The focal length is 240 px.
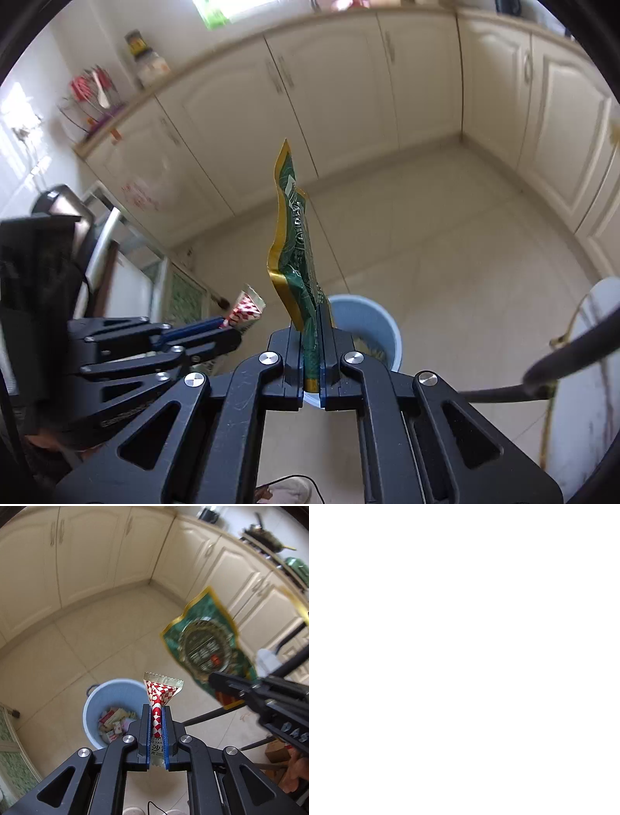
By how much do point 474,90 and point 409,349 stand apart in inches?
47.26

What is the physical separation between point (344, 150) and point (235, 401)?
1.12 meters

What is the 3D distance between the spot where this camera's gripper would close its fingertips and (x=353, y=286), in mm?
737

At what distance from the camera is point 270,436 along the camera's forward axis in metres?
0.58

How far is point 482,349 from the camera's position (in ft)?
1.80

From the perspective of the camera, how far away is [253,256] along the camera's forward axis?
1060mm

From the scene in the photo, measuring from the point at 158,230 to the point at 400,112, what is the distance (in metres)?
1.34

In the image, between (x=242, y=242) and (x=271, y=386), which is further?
(x=242, y=242)

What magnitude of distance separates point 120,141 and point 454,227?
55.73 inches

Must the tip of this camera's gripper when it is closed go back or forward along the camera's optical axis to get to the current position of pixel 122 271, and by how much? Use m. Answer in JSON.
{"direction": "forward", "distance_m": 0.407}

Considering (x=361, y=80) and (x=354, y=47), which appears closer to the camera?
(x=354, y=47)

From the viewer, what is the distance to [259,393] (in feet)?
0.21

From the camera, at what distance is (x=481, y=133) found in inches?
35.50

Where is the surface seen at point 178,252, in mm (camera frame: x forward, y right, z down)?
(1222, -729, 10)

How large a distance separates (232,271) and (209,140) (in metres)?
0.58

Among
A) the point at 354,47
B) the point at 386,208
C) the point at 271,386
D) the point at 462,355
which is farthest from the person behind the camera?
the point at 386,208

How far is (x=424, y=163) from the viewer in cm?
111.8

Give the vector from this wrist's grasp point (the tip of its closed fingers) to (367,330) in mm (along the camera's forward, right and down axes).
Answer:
(445, 152, 168)

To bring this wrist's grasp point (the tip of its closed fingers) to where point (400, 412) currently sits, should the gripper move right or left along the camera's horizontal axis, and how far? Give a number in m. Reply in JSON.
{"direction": "right", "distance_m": 0.024}

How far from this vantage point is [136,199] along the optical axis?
89.9 centimetres

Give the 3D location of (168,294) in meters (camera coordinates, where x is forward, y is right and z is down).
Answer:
(0.673, -0.449, 0.142)

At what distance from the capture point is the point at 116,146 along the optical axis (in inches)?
26.93

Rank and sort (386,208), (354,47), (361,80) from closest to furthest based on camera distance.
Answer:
(354,47), (361,80), (386,208)

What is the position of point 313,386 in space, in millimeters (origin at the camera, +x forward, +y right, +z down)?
(78, 2, 50)

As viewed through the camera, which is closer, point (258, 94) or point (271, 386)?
point (271, 386)

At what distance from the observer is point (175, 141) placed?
78.1cm

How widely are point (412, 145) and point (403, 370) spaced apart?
1.07 metres
